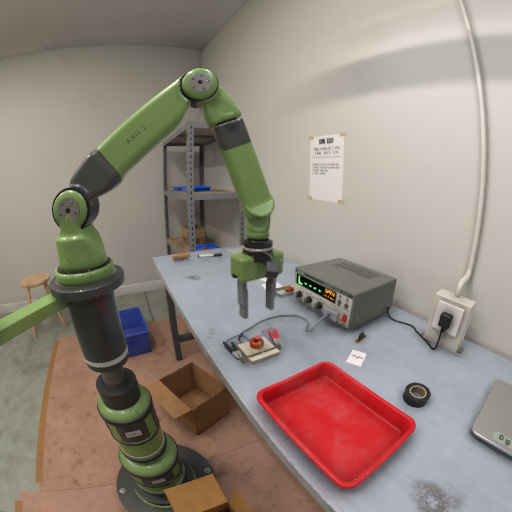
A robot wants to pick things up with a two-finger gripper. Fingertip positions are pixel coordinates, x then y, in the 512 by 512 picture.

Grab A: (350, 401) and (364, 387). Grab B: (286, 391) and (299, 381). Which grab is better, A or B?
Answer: A

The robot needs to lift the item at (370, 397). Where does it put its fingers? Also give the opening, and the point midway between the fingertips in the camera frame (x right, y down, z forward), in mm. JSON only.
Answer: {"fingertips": [[284, 454], [306, 442]], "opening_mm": 45, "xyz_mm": [66, 320, 350]}

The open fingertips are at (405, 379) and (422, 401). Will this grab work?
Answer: No

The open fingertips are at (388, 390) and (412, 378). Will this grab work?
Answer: No

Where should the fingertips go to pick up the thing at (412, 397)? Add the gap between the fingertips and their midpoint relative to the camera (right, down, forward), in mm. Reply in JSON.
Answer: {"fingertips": [[400, 390], [431, 403]], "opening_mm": 82, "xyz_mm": [344, 303, 432]}

